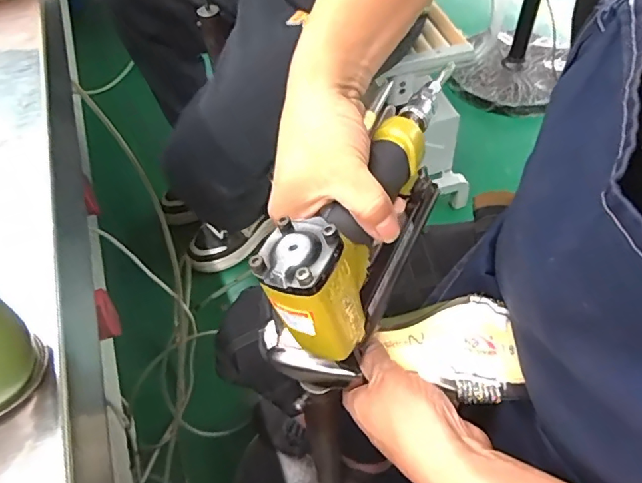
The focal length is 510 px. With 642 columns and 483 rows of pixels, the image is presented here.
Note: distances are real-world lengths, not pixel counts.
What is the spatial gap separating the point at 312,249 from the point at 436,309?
0.158 meters

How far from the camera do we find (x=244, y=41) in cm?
80.0

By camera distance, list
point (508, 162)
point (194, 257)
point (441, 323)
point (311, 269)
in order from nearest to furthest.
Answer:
point (311, 269) < point (441, 323) < point (194, 257) < point (508, 162)

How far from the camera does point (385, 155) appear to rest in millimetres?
354

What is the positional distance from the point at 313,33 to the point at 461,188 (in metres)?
0.971

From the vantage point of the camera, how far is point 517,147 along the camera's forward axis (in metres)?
1.358

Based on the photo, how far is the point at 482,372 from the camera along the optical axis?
0.365m

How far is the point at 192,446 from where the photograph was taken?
926 millimetres

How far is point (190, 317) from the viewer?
0.887m

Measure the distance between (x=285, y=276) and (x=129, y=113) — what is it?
1.240 metres

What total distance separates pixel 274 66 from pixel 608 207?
714 mm

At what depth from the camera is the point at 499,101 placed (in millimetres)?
1492

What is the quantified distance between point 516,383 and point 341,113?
23.3cm

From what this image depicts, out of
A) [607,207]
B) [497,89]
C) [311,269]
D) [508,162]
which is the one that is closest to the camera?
[607,207]

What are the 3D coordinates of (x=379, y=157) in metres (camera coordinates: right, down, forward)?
(0.041, -0.059, 0.352)

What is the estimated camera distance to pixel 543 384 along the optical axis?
32.4 cm

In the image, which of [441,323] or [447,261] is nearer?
[441,323]

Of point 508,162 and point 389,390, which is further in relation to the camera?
point 508,162

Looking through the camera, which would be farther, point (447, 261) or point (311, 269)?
point (447, 261)

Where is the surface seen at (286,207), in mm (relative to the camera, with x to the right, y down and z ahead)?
(-23, -23, 337)

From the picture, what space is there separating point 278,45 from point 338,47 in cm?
51.8

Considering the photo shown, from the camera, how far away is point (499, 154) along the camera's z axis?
136.3cm

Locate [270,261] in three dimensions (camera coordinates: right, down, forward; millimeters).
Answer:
(-28, 11, 283)
